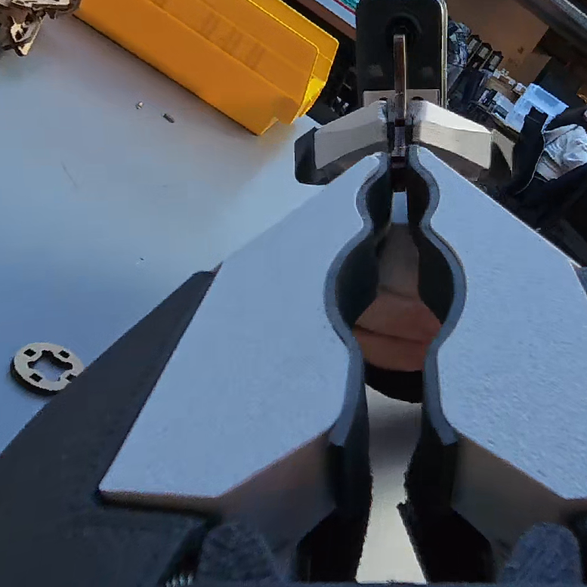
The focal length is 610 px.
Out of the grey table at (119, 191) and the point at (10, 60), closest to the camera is the grey table at (119, 191).
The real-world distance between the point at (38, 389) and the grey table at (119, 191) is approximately sixteen centimetres.
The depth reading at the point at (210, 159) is forty-six centimetres.
